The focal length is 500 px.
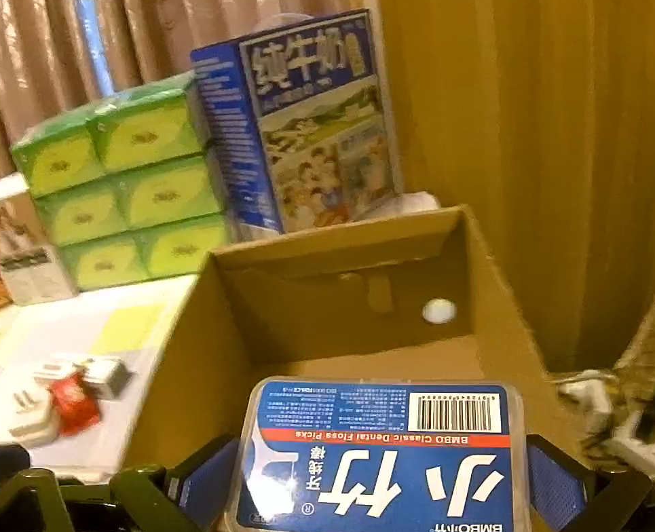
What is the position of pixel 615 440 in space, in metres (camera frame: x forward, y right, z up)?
(0.571, 0.380, -0.225)

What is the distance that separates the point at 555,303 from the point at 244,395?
0.620m

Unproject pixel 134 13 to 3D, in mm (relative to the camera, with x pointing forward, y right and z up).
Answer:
(1294, -577, 747)

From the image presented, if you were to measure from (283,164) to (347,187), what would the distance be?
0.379ft

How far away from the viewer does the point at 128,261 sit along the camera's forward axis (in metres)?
0.652

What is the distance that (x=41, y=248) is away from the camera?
0.639m

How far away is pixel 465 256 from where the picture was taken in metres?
0.398

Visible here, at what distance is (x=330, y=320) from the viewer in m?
0.433

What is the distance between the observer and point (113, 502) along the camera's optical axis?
0.253 ft

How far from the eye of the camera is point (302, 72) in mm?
558

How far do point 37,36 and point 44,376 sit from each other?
134.1 cm

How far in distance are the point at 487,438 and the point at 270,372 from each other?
13.90 inches

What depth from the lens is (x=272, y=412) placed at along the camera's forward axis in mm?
128

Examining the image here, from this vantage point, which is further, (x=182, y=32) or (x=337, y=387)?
(x=182, y=32)

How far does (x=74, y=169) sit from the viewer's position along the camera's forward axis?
57.7cm

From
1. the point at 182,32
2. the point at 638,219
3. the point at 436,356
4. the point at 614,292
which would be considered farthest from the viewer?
the point at 182,32

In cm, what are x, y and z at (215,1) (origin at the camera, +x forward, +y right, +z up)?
(131.3, -33.6, 77.0)

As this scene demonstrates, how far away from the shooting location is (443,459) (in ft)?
0.367

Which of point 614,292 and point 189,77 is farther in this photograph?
point 614,292

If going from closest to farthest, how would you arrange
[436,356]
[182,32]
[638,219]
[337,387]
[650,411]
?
1. [337,387]
2. [436,356]
3. [650,411]
4. [638,219]
5. [182,32]

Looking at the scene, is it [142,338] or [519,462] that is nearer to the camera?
[519,462]

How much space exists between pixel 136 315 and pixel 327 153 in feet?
1.004

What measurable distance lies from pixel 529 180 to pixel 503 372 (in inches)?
19.04
